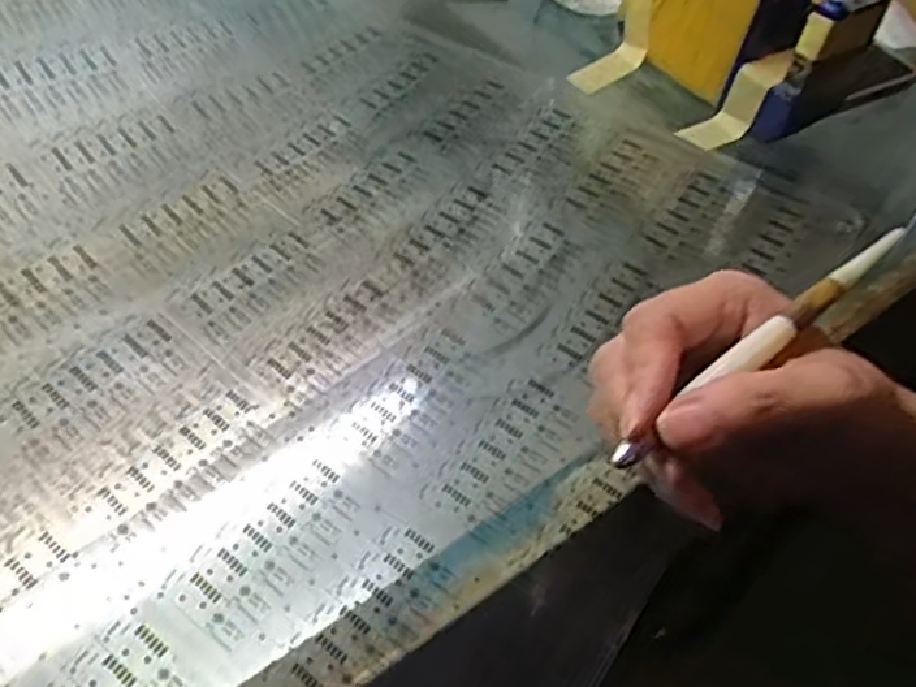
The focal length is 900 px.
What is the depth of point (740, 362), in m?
0.291
